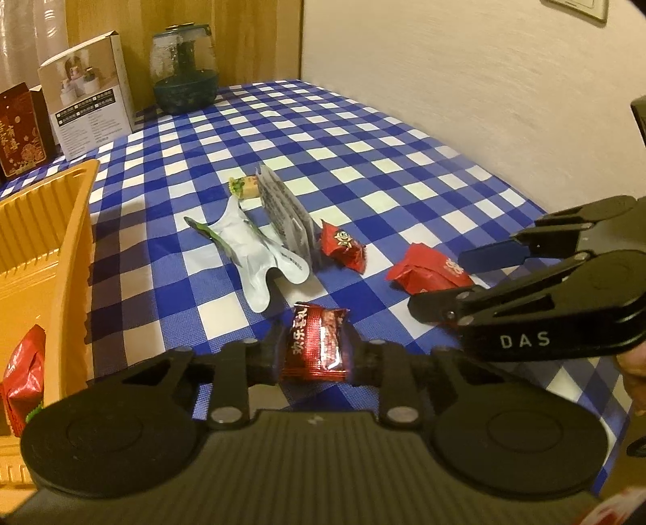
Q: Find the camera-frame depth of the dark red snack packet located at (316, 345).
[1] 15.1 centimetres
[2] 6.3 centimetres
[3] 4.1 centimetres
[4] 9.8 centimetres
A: 1
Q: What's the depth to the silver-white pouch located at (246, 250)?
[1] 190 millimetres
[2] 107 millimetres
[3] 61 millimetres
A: 1
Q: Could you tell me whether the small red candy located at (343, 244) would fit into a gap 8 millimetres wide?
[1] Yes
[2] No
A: 2
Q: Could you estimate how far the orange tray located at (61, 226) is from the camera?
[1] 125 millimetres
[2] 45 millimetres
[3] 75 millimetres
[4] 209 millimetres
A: 4
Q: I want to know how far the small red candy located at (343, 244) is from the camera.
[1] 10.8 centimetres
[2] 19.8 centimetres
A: 2
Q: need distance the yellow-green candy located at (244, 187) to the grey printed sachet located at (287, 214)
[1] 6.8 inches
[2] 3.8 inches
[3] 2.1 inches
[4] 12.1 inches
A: 2
